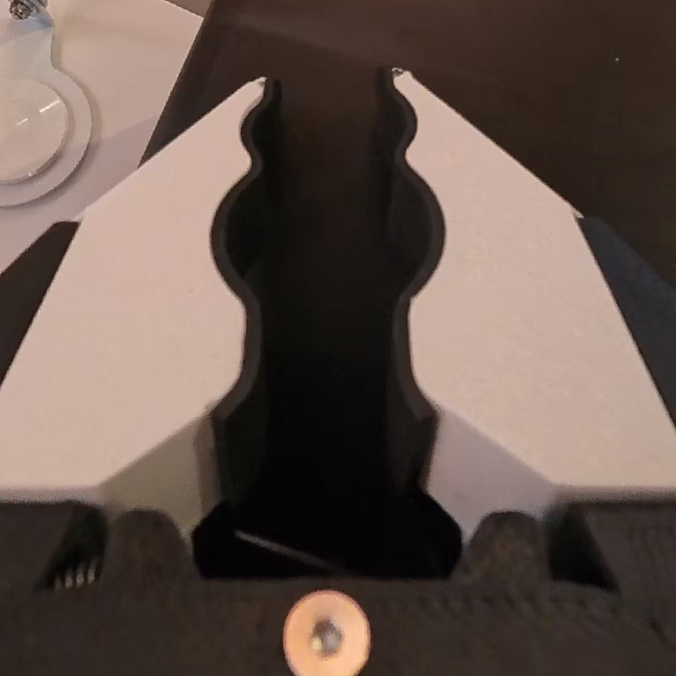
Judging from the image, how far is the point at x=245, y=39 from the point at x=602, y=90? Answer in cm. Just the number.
8.3
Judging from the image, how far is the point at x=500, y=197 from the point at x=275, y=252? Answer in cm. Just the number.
5.9
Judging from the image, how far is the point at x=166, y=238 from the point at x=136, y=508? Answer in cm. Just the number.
3.5
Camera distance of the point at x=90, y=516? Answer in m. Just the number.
0.068
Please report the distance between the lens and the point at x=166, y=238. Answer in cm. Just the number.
9.1
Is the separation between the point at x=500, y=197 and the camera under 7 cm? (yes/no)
No
